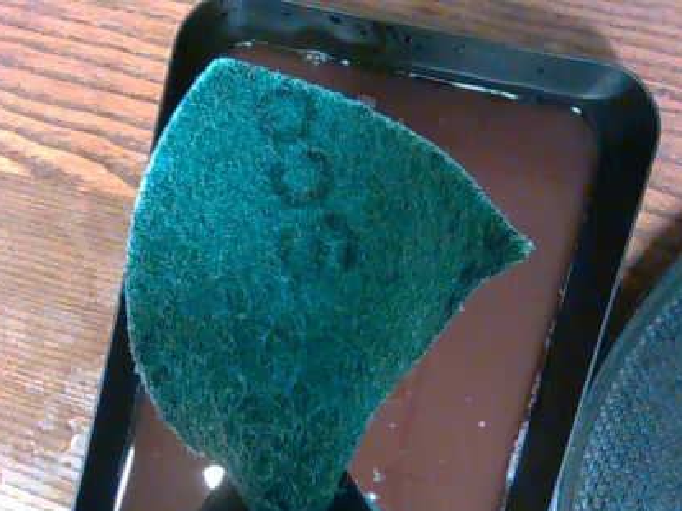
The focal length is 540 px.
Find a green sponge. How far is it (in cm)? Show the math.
Location: (319, 232)
Edges: (180, 438), (392, 121)
Apparent size = √((392 − 180)² + (438 − 121)²) = 381 px
True size ≈ 5.6 cm
Depth = focal length × true size / apparent size = 540 × 5.6 / 381 = 7.9 cm
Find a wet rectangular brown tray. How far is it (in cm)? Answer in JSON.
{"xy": [541, 117], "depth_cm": 22.6}
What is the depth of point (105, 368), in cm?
22.0
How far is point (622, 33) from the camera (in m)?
0.230
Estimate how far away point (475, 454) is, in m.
0.236
